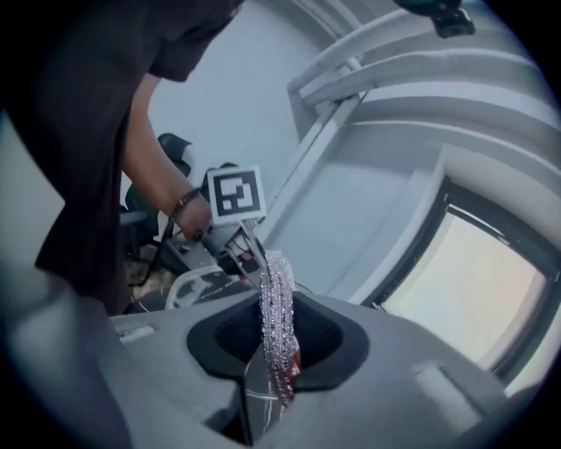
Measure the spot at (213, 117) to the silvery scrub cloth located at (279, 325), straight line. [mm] 1302 mm
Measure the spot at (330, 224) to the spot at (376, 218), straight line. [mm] 256 mm
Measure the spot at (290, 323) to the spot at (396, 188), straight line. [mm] 686 mm
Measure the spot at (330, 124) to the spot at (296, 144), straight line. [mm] 496 mm
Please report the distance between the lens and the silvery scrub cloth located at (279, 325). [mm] 81 mm
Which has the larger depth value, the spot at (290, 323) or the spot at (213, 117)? the spot at (213, 117)
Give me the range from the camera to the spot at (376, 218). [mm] 531 mm
